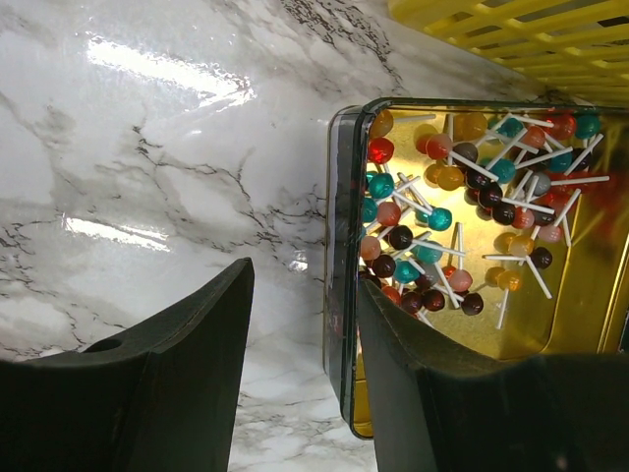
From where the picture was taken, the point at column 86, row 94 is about 17.7 cm away.
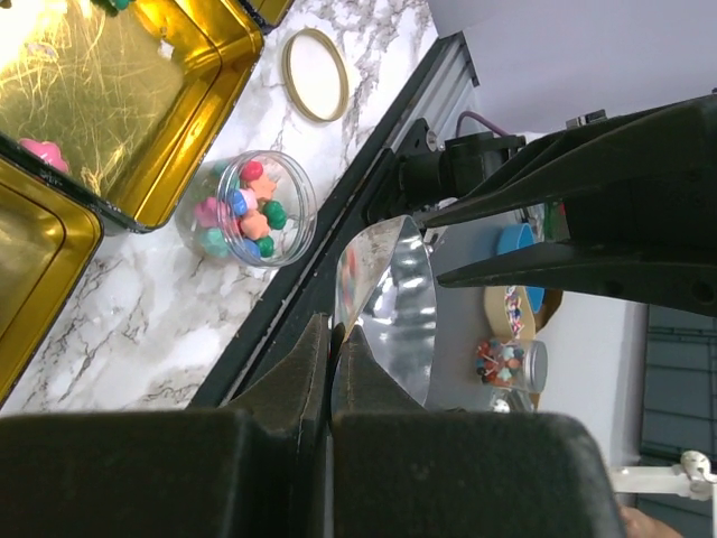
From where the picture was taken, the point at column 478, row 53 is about 70.1 cm away.
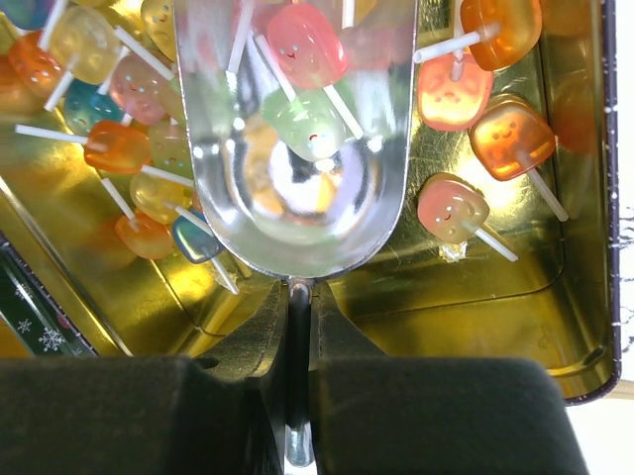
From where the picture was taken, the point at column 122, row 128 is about 14.4 cm away.
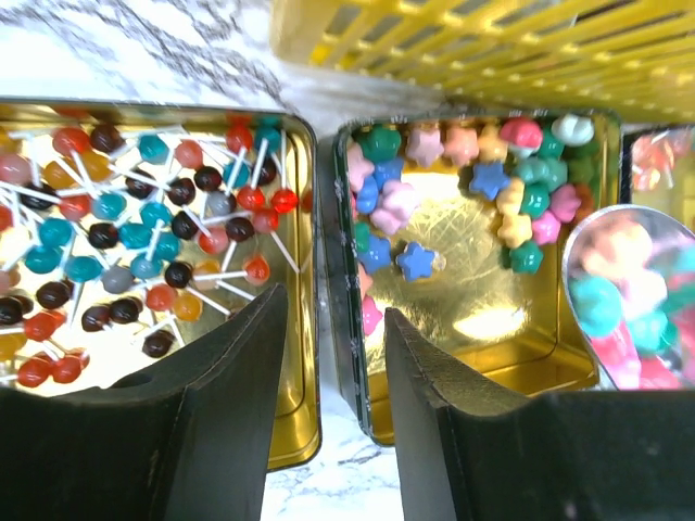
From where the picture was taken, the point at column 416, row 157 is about 24.5 cm away.
